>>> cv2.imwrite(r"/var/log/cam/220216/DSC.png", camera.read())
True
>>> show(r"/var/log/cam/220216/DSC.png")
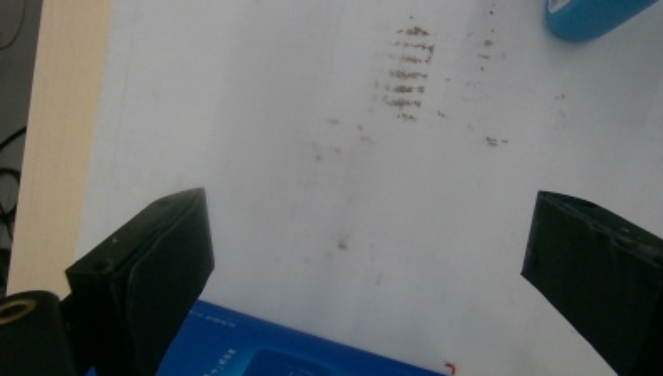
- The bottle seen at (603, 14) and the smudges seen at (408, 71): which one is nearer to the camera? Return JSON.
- {"answer": "bottle"}
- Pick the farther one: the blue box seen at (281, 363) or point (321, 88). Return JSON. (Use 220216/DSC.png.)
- {"answer": "point (321, 88)"}
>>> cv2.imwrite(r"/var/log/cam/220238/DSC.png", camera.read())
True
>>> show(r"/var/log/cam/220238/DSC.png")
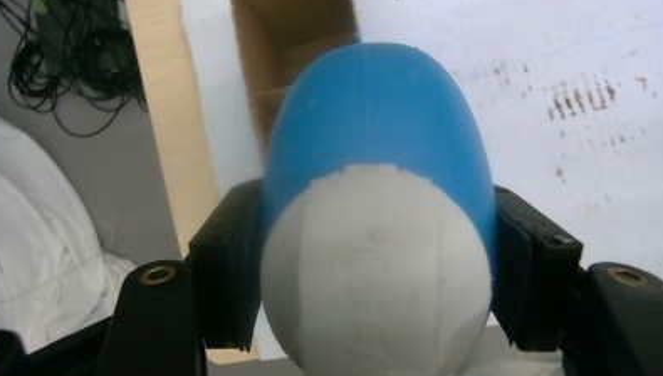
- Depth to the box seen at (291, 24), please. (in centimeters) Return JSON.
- {"answer_cm": 40.3}
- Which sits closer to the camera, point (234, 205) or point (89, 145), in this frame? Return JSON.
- {"answer": "point (234, 205)"}
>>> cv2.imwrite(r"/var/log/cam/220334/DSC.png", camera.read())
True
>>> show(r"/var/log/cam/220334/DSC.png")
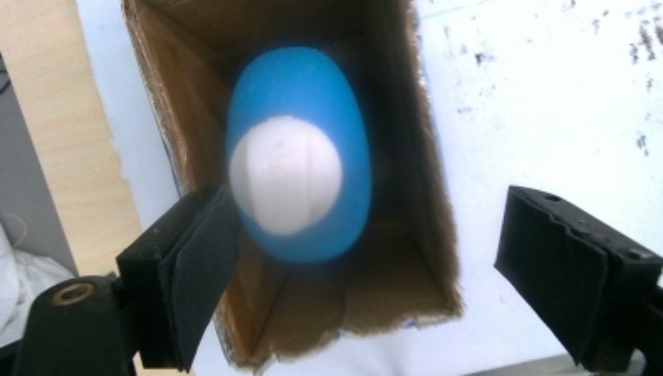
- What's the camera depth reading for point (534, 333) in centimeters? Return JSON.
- {"answer_cm": 30.5}
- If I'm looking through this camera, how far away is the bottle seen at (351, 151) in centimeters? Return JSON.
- {"answer_cm": 12.6}
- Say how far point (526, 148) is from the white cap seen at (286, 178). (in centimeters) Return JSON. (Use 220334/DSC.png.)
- {"answer_cm": 25.6}
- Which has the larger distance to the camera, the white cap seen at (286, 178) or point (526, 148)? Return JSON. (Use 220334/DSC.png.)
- {"answer": "point (526, 148)"}
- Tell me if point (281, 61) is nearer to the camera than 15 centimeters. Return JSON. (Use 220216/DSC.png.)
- {"answer": false}
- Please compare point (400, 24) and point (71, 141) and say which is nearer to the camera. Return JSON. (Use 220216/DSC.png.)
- {"answer": "point (400, 24)"}
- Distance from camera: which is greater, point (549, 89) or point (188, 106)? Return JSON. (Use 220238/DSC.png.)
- {"answer": "point (188, 106)"}
